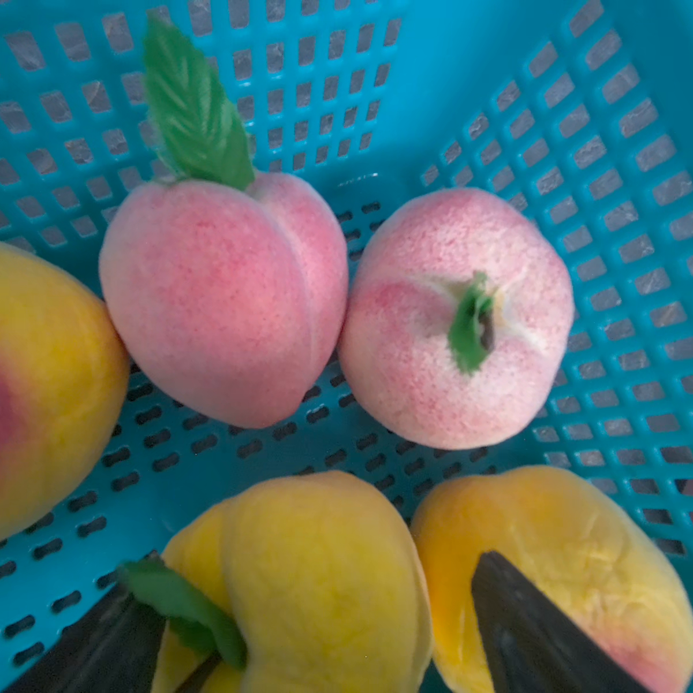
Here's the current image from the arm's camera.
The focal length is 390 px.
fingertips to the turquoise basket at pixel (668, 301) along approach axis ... 4.6 centimeters
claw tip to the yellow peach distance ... 1.2 centimeters
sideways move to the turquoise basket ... 10.4 centimeters to the right
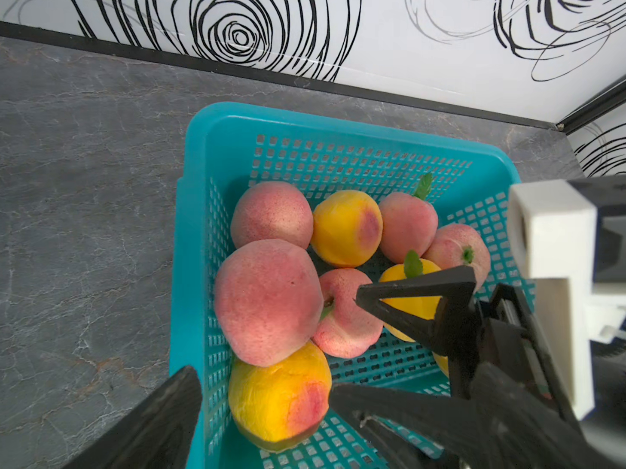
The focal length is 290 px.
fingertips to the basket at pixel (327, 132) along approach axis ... 19.3 centimeters
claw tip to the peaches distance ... 17.1 centimeters
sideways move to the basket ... 0.7 centimeters to the left
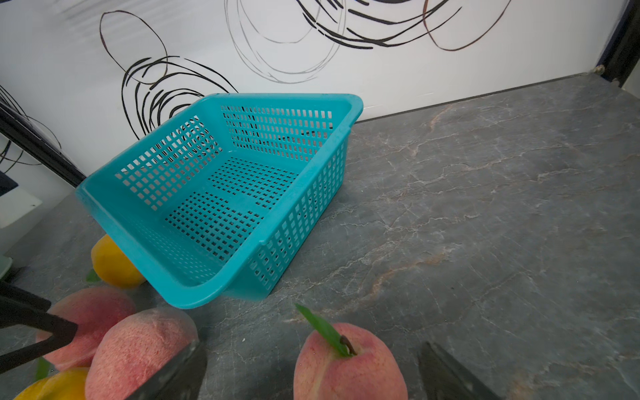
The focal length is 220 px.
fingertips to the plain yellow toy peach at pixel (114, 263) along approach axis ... 14.8 centimeters
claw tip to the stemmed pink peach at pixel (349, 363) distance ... 6.1 centimeters
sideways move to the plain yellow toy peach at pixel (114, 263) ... 24.6 centimeters to the left
